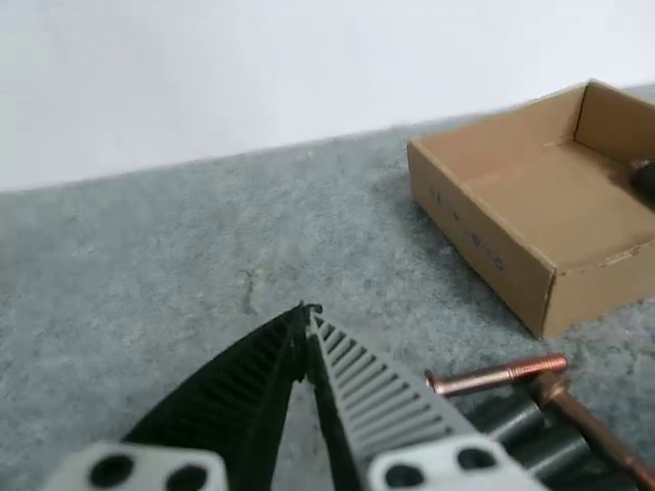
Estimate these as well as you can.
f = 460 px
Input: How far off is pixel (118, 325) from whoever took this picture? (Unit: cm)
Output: 29.4 cm
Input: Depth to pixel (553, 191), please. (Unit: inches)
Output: 12.7 in
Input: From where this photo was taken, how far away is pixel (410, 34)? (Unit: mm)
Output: 385 mm
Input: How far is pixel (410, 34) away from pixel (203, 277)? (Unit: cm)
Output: 26.0 cm
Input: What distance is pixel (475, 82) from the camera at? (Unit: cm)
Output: 41.4 cm
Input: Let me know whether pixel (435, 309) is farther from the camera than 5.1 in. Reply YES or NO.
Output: YES
